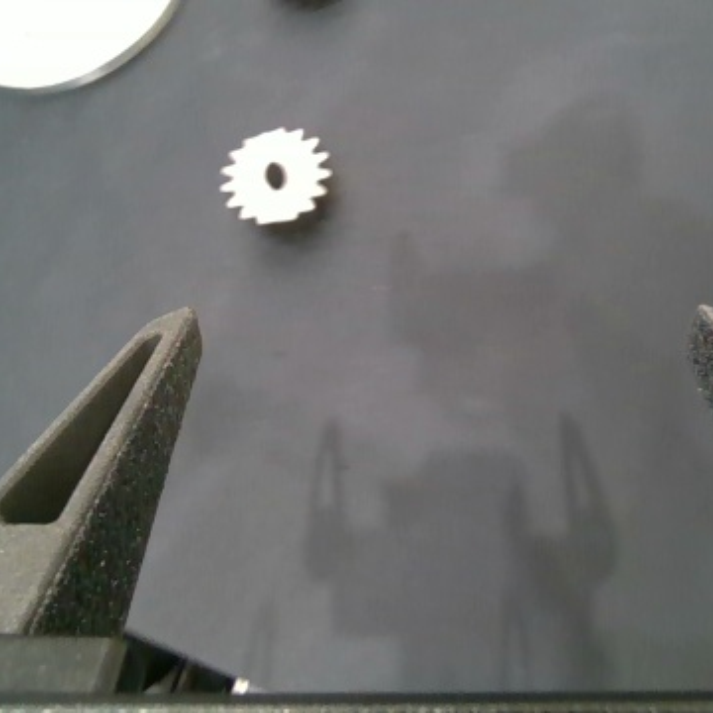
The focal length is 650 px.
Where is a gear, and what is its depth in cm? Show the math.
Position in the image: (278, 171)
Endpoints: (227, 191), (322, 164)
Span in pixels = √((322 - 227)² + (191 - 164)²) = 99 px
Real span ≈ 4.4 cm
Distance from the camera = focal length × real span / span in pixels = 650 × 4.4 / 99 = 28.9 cm
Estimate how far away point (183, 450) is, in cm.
29.1
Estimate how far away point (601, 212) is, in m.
0.287
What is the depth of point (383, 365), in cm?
28.8
